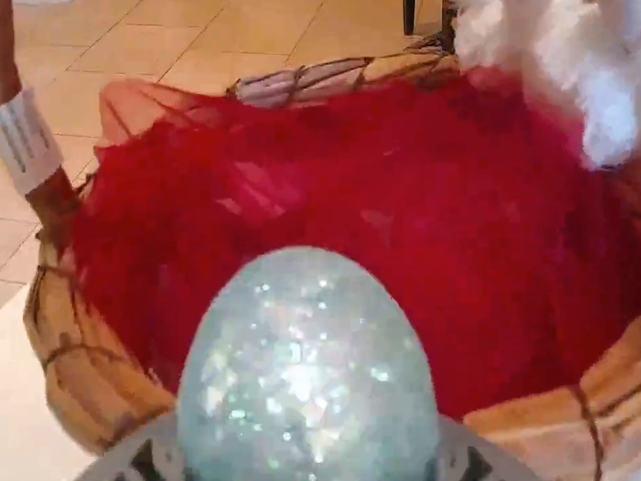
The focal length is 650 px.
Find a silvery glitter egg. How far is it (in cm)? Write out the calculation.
Pixel: (302, 401)
Opposite edges: (183, 452), (431, 385)
Span in the image = √((431 − 183)² + (452 − 385)²) = 257 px
Real span ≈ 3.8 cm
Distance = focal length × real span ÷ span in the image = 650 × 3.8 ÷ 257 = 9.6 cm
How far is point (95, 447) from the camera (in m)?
0.166
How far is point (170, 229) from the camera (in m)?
0.224
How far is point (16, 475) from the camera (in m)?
0.287
